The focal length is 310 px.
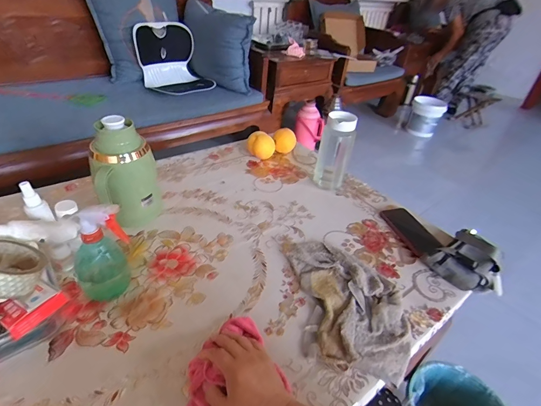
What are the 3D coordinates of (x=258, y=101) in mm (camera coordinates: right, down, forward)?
(-71, -582, 1797)

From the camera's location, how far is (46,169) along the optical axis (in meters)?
1.393

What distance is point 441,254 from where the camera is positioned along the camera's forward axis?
67.7cm

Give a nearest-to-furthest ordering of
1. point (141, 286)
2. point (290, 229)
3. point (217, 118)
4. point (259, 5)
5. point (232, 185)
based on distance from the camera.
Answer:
1. point (141, 286)
2. point (290, 229)
3. point (232, 185)
4. point (217, 118)
5. point (259, 5)

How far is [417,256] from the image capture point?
715 mm

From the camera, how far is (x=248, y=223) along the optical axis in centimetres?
75.8

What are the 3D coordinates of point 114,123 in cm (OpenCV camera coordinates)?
(-31.0, -15.7, 62.1)

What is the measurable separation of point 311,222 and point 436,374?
0.516 meters

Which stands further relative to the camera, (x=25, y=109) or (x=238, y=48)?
(x=238, y=48)

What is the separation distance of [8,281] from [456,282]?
0.770 meters

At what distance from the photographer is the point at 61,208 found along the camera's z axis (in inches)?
22.75

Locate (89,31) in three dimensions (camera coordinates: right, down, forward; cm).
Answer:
(-94.2, -89.3, 163.6)

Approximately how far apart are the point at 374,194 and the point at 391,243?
0.191 metres

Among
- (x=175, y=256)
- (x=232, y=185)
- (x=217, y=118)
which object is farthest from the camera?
(x=217, y=118)

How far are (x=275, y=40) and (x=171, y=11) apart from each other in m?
0.649

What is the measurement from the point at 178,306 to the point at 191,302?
0.075 ft

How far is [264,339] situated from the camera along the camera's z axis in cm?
51.6

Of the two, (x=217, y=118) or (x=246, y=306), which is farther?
(x=217, y=118)

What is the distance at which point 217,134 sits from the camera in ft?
5.371

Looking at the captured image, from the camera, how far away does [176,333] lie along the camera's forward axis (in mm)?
518

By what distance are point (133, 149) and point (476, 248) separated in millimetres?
772

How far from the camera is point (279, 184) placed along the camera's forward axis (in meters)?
0.901

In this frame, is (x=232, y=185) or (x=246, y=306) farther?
(x=232, y=185)
